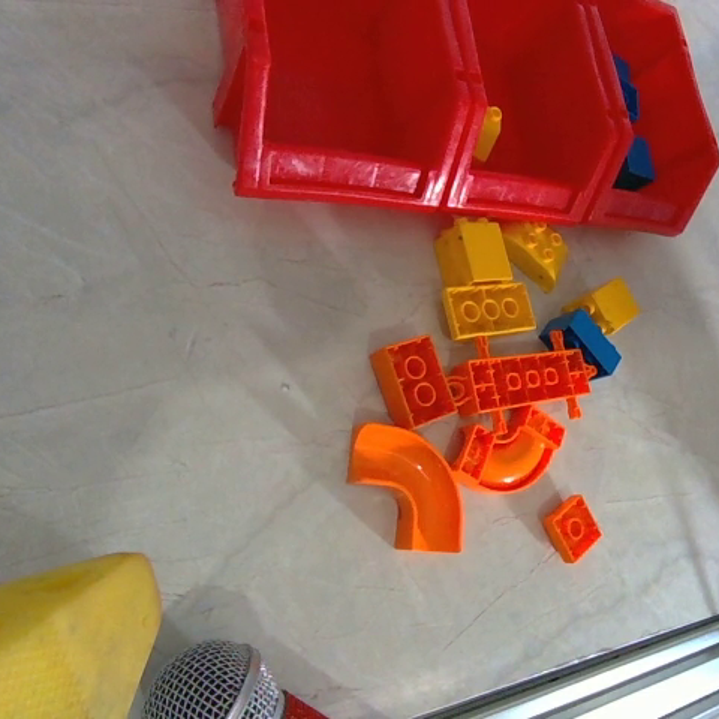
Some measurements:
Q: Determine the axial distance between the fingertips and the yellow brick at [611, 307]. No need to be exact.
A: 322 mm
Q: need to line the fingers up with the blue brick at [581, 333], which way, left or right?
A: Right
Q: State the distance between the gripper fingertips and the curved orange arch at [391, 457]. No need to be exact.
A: 228 mm
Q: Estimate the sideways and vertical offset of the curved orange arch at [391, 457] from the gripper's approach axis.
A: 29 mm to the left; 114 mm down
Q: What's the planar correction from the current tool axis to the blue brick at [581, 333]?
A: 92 mm to the right; 84 mm down
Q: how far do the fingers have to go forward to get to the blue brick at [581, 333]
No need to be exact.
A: 296 mm
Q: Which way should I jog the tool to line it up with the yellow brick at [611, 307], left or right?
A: Right
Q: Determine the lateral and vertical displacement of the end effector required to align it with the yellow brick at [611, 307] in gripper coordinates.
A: 118 mm to the right; 76 mm down
